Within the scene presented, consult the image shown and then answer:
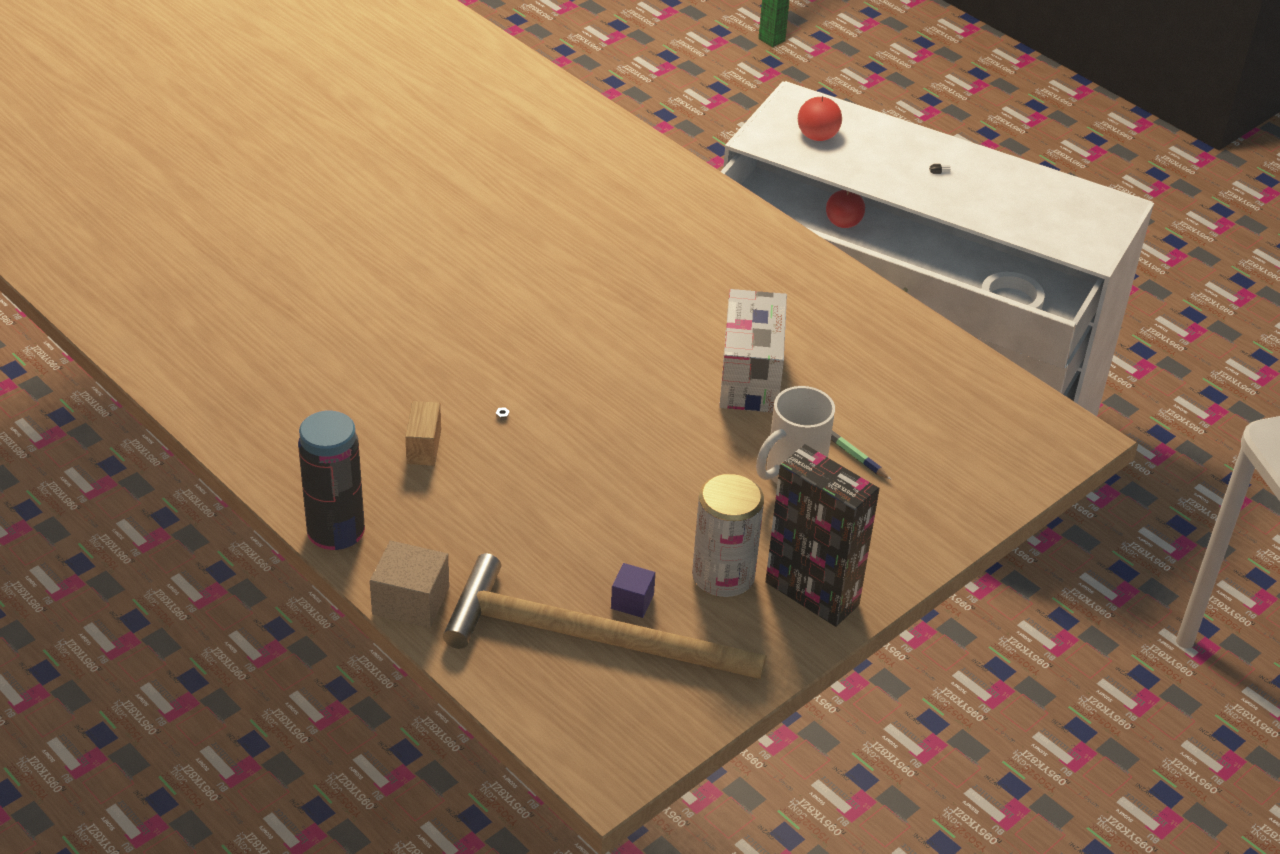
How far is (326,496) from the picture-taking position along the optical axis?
2.07m

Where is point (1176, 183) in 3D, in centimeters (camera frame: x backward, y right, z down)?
(-416.5, 110.4, -50.1)

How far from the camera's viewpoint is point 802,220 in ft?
11.04

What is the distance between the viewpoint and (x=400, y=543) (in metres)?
2.07

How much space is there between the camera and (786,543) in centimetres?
206.1

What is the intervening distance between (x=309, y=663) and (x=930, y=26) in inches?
88.24

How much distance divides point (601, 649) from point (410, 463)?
1.100 feet

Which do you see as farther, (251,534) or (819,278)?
(251,534)

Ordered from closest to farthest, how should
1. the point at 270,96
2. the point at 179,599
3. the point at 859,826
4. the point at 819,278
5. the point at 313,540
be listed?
the point at 313,540 < the point at 819,278 < the point at 270,96 < the point at 859,826 < the point at 179,599

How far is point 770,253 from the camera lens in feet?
8.30

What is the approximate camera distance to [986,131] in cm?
427.4

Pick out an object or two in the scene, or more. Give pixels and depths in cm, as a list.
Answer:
- can (727, 535): 203.4 cm
- pencil (858, 455): 225.5 cm

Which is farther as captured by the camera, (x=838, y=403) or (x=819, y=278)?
(x=819, y=278)

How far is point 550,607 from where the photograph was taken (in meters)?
2.05

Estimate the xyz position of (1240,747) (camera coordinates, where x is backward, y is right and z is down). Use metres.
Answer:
(-3.094, 0.918, 0.490)

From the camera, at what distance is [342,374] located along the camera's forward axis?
2.33 meters

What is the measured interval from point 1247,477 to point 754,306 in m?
1.02

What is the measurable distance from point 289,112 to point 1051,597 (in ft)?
4.80
